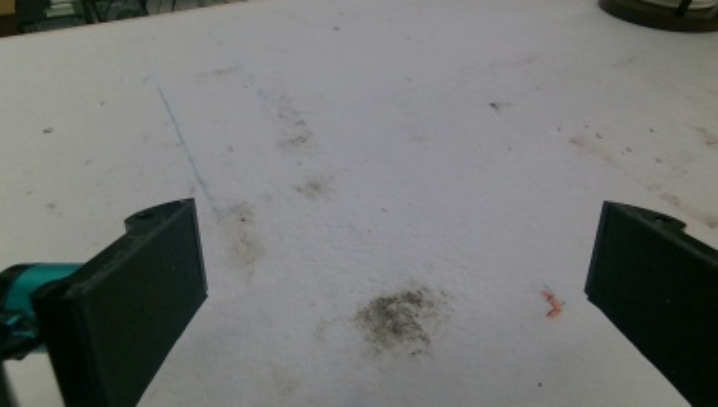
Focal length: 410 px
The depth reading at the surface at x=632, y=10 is 34.9 cm.
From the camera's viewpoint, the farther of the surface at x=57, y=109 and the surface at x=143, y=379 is the surface at x=57, y=109.
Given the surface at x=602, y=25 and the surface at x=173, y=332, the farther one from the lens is the surface at x=602, y=25.
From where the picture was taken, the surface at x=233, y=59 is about 28.7 cm away.
